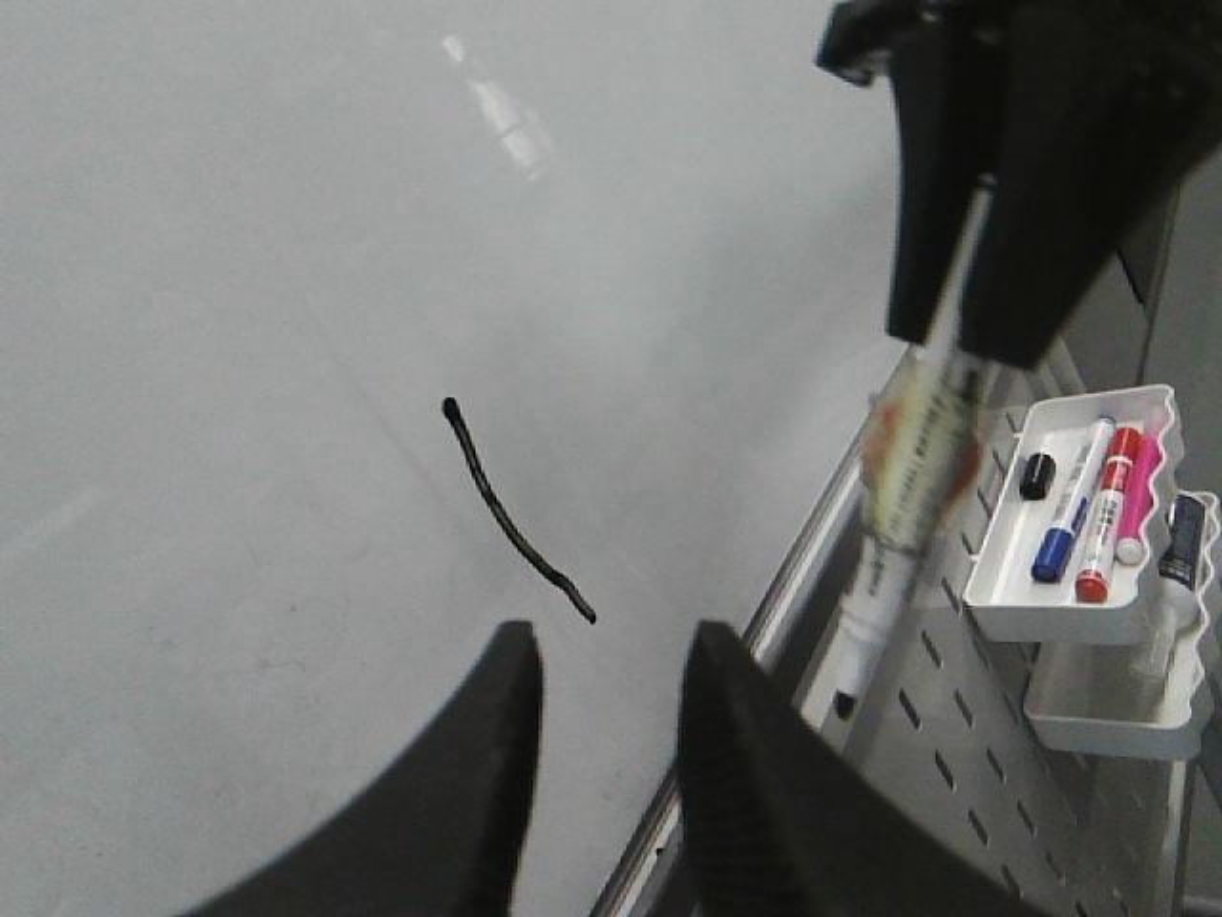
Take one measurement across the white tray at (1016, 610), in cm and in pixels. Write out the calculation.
Physical span ≈ 9.9 cm
Edges: (1001, 496), (1166, 529)
Span in pixels = √((1166 − 1001)² + (529 − 496)²) = 168 px
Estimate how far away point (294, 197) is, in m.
0.265
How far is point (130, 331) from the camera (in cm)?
22.7
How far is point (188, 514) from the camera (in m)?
0.227
